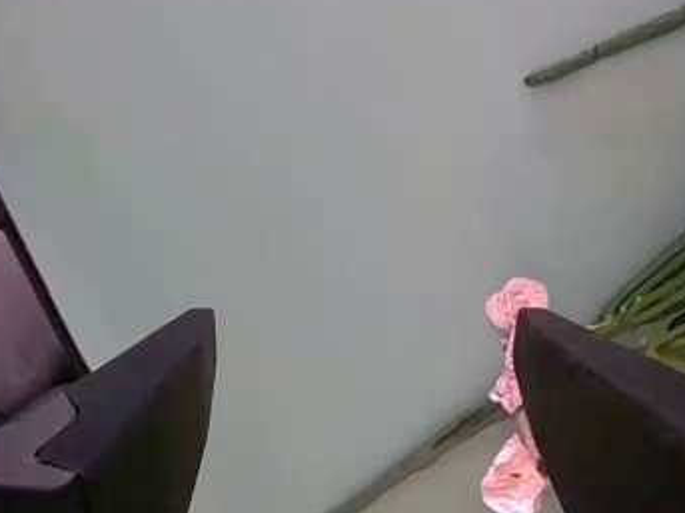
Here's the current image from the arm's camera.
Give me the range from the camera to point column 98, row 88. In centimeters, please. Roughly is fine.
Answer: 26cm.
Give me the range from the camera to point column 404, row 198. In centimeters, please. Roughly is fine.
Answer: 20cm.
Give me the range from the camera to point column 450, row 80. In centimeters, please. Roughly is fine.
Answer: 18cm.
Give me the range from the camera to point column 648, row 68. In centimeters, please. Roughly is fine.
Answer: 16cm.
